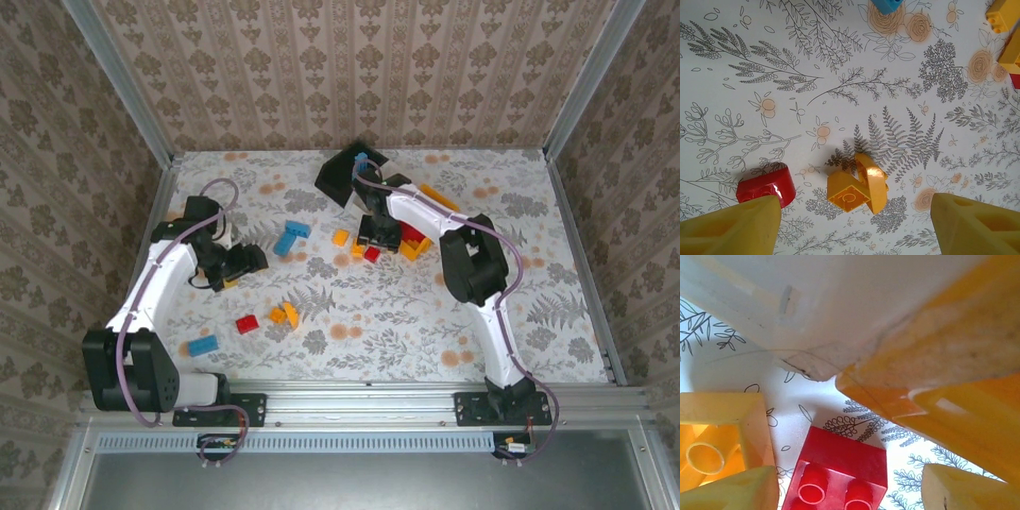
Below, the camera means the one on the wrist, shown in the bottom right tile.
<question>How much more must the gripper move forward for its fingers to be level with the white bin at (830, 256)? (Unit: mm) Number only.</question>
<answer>17</answer>
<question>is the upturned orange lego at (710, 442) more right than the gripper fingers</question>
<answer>no</answer>
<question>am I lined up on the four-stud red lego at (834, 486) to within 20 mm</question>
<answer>yes</answer>
